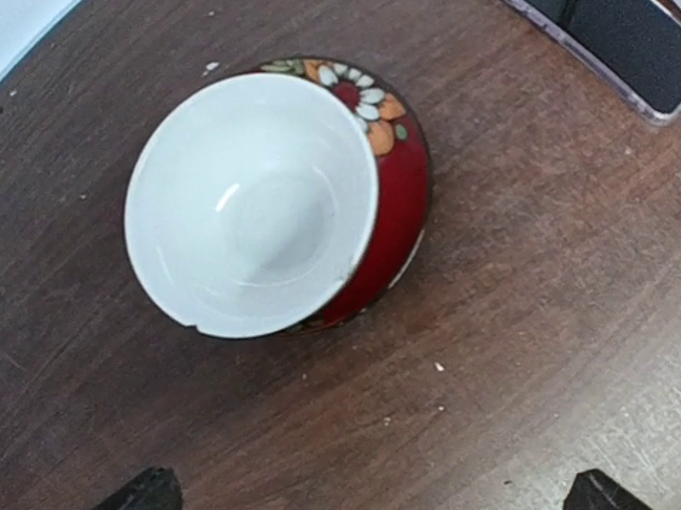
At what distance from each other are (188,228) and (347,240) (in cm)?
8.5

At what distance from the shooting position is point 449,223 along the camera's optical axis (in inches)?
9.76

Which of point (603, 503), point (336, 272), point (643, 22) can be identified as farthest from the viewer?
point (643, 22)

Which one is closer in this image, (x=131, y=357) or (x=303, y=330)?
(x=303, y=330)

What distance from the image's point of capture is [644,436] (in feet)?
0.676

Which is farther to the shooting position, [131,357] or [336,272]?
[131,357]

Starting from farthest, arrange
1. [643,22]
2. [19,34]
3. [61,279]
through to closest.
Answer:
[19,34], [61,279], [643,22]

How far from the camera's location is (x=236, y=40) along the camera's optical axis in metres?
0.297

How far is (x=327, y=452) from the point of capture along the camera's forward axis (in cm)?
24.2

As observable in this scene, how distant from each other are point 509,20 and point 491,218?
0.424ft

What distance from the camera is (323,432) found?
24.4cm

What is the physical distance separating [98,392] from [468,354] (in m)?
0.231

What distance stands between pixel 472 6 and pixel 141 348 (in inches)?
11.67

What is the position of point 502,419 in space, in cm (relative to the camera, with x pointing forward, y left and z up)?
(22.6, -8.2, -8.5)

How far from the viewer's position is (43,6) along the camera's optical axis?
35.1 centimetres

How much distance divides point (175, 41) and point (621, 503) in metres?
0.356

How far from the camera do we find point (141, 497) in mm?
80

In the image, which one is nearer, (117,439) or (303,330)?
(303,330)

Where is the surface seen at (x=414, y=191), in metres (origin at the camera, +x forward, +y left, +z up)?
(0.234, -0.037, 0.032)

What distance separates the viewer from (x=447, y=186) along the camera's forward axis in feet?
0.824

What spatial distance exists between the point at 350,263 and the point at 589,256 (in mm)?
135

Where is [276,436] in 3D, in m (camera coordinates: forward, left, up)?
(0.249, 0.036, -0.100)

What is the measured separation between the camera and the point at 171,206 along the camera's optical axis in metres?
0.221
